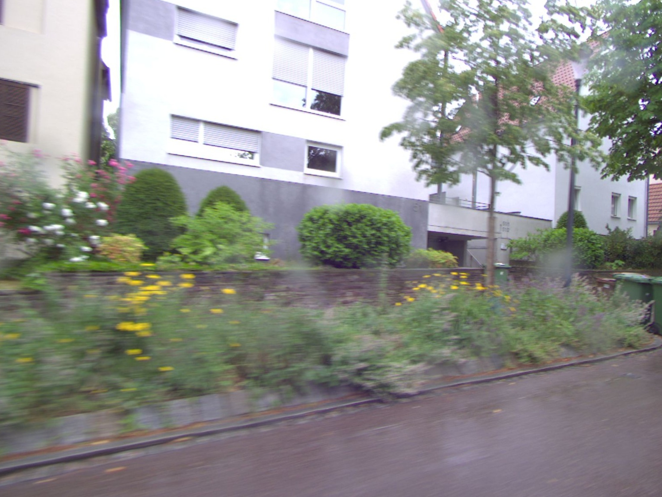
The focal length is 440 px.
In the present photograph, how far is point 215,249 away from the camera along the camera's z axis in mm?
8710

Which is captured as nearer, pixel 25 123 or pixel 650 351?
pixel 650 351

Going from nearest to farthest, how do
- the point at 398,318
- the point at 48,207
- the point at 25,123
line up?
the point at 398,318 → the point at 48,207 → the point at 25,123

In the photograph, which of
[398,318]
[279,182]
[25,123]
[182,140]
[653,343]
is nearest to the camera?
[398,318]

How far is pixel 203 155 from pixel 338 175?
4368 millimetres

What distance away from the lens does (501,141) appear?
654 centimetres

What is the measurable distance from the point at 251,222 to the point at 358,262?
2682mm

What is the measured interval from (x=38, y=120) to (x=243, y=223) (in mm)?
5637

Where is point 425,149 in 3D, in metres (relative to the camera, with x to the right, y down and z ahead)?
(1.65, -1.66, 7.56)

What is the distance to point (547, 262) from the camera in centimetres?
1684

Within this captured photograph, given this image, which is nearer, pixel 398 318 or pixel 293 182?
pixel 398 318

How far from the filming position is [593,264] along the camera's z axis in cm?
1566

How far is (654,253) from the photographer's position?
16.6 metres

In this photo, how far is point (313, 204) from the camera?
38.2 ft

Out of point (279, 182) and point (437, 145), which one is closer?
point (437, 145)

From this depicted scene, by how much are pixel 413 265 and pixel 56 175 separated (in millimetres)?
9320

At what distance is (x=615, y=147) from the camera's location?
1463 cm

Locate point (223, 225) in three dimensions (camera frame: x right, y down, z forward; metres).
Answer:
(-2.23, -0.46, 9.19)

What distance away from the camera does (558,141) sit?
7901mm

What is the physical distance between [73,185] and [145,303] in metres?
6.96

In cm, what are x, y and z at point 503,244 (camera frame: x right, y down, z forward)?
(714, -16, 1776)

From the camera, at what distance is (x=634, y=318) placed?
789cm

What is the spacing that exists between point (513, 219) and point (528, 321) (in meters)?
13.1
